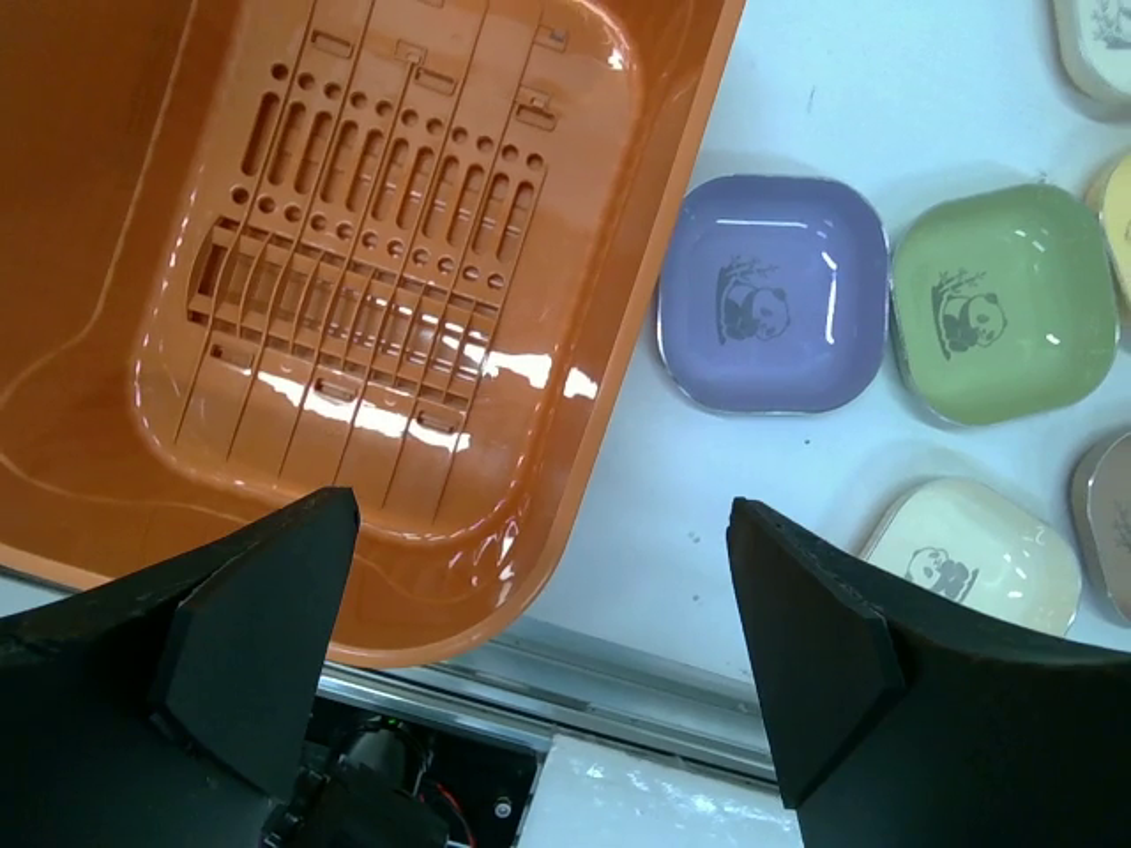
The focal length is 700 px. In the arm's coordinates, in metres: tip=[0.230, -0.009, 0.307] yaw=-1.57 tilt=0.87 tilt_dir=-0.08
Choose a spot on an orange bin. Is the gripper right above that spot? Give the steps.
Orange bin: pixel (343, 242)
Going straight down, the gripper lands at: (513, 449)
Gap right in the picture ≈ -0.104 m
Gap up in the picture ≈ 0.124 m
Picture right, in the arm's axes = (cos(yaw), sin(yaw)) = (cos(-1.57), sin(-1.57)) = (0.001, -1.000)
Picture up, in the arm's axes = (-sin(yaw), cos(yaw)) = (1.000, 0.001)
Move = gap right × picture right + gap up × picture up = -0.104 × (0.001, -1.000) + 0.124 × (1.000, 0.001) = (0.124, 0.104) m
New position = tip + move = (0.230, -0.009) + (0.124, 0.104) = (0.354, 0.095) m
Length of the move = √(0.124² + 0.104²) = 0.162 m
Lined up (within 0.02 m)? 0.162 ≥ 0.02, so no
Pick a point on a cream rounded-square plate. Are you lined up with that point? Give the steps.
Cream rounded-square plate: pixel (951, 537)
Going straight down, the gripper lands at: (513, 449)
Gap right in the picture ≈ 0.300 m
Gap up in the picture ≈ -0.059 m
Picture right, in the arm's axes = (cos(yaw), sin(yaw)) = (cos(-1.57), sin(-1.57)) = (0.001, -1.000)
Picture up, in the arm's axes = (-sin(yaw), cos(yaw)) = (1.000, 0.001)
Move = gap right × picture right + gap up × picture up = 0.300 × (0.001, -1.000) + (-0.059) × (1.000, 0.001) = (-0.059, -0.300) m
New position = tip + move = (0.230, -0.009) + (-0.059, -0.300) = (0.171, -0.309) m
Length of the move = √((-0.059)² + (-0.300)²) = 0.306 m
Lined up (within 0.02 m)? 0.306 ≥ 0.02, so no
